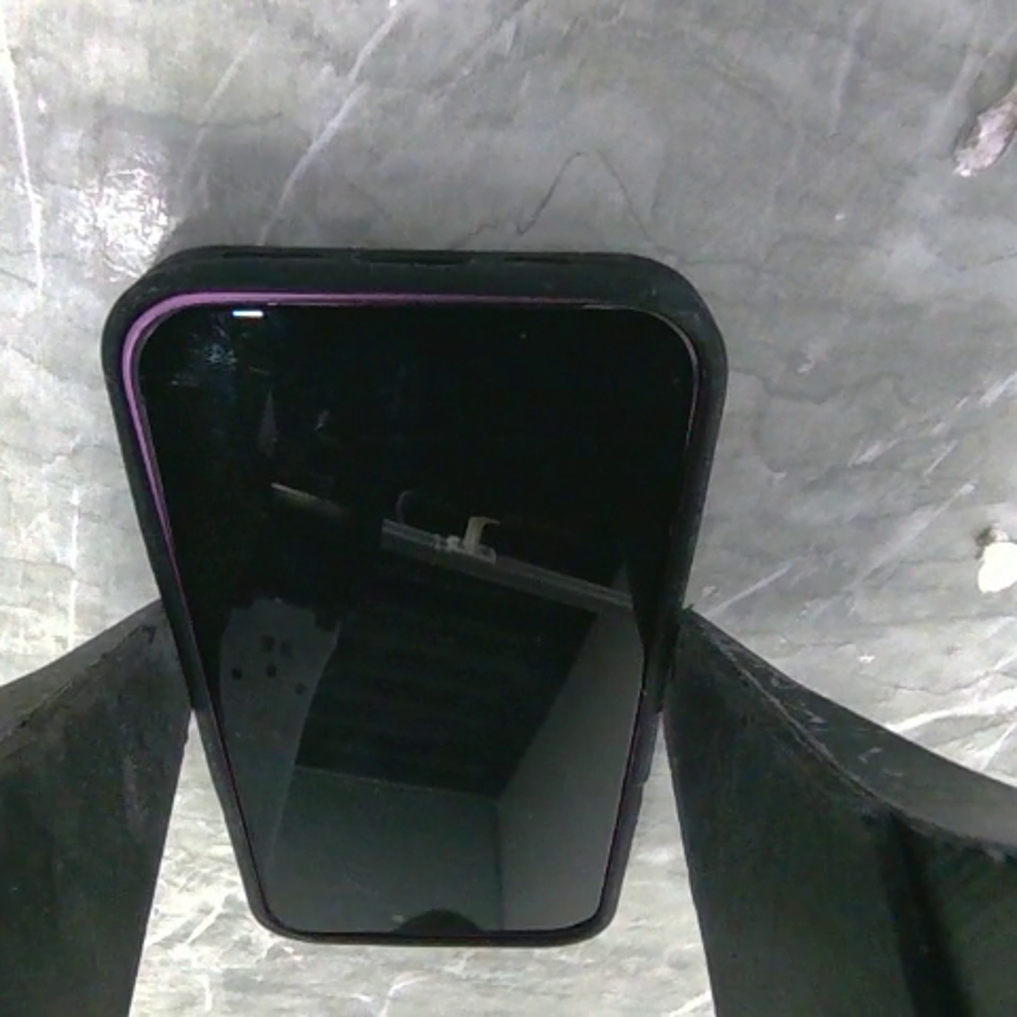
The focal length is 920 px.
**What width must the gripper clear to close on the phone @ (416, 418), in millimeters? Roughly is fine.**
75 mm

**Camera distance of the phone @ (416, 418), in millimeters? Roughly is fine.**
114 mm

